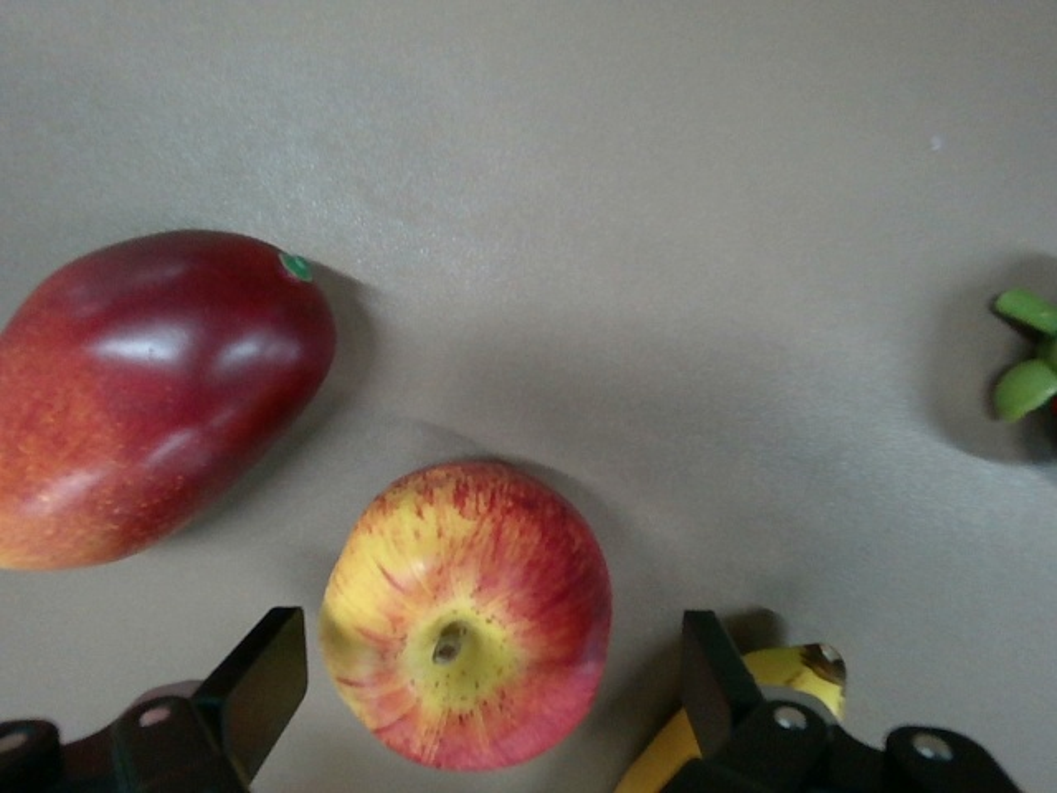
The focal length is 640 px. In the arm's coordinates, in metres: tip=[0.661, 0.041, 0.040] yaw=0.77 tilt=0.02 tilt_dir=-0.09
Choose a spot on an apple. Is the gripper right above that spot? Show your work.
Apple: at (466, 613)
Going straight down, the gripper lands at: (493, 645)
Gap right in the image ≈ -0.004 m
Gap up in the image ≈ 0.016 m
Image right, in the arm's axes = (cos(yaw), sin(yaw)) = (cos(0.77), sin(0.77)) = (0.718, 0.696)
Image up, in the arm's axes = (-sin(yaw), cos(yaw)) = (-0.696, 0.718)
Move = gap right × image right + gap up × image up = -0.004 × (0.718, 0.696) + 0.016 × (-0.696, 0.718) = (-0.014, 0.009) m
Goal = tip + move = (0.661, 0.041) + (-0.014, 0.009) = (0.647, 0.050) m
Distance to move = √((-0.014)² + 0.009²) = 0.017 m
Lined up (within 0.02 m)? 0.017 < 0.02, so yes
